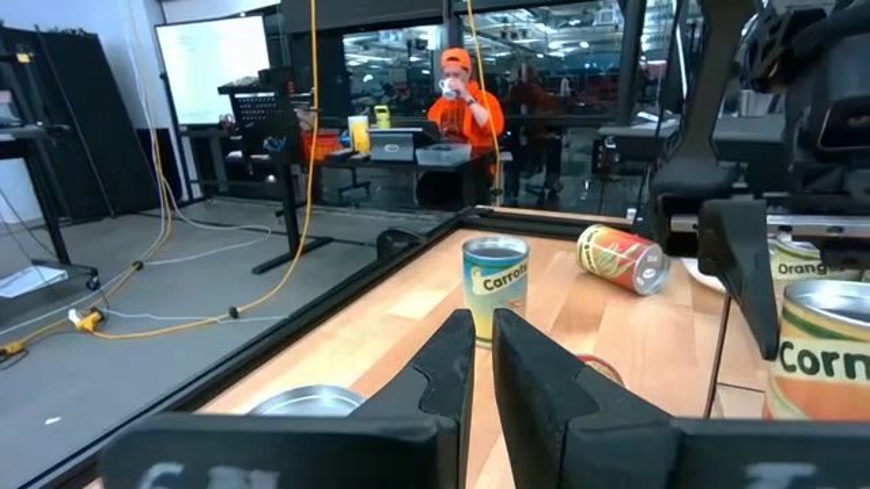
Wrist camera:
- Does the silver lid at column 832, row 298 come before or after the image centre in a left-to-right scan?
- After
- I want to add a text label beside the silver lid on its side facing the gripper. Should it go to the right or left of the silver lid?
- Left
